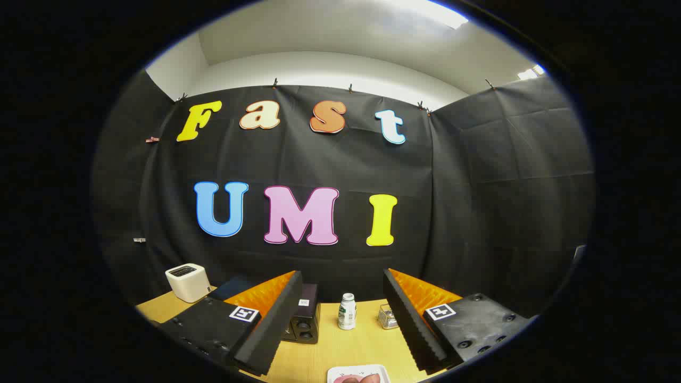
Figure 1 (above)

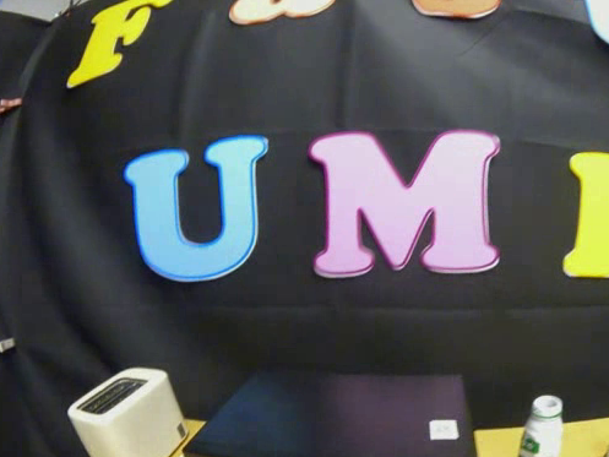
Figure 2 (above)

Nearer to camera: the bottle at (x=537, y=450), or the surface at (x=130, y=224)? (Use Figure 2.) bottle at (x=537, y=450)
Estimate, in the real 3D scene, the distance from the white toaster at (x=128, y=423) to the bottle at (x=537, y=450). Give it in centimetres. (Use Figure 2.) 63.4
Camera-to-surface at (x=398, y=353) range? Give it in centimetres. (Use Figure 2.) 80.3
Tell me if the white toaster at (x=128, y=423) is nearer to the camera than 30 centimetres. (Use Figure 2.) No
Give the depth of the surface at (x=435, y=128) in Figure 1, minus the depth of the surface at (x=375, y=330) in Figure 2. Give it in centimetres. 25.7
